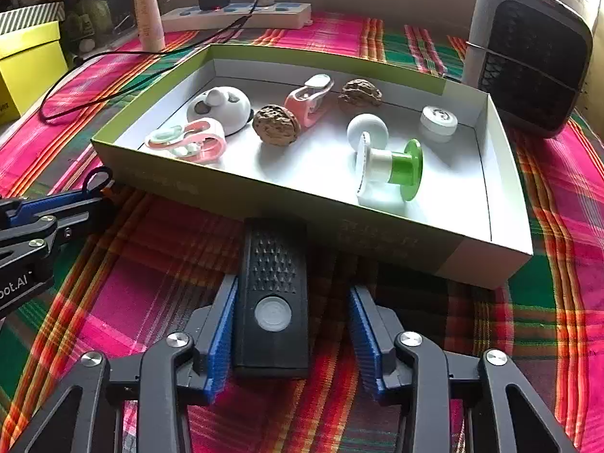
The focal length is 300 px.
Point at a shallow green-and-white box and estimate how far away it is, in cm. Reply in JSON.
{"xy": [443, 242], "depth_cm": 10.8}
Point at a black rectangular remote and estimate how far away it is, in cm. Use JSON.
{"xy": [272, 306], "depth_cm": 10.1}
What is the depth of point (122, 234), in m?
0.148
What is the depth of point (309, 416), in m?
0.094
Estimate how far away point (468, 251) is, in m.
0.106
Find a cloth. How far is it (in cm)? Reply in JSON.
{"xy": [285, 425], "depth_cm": 9.1}
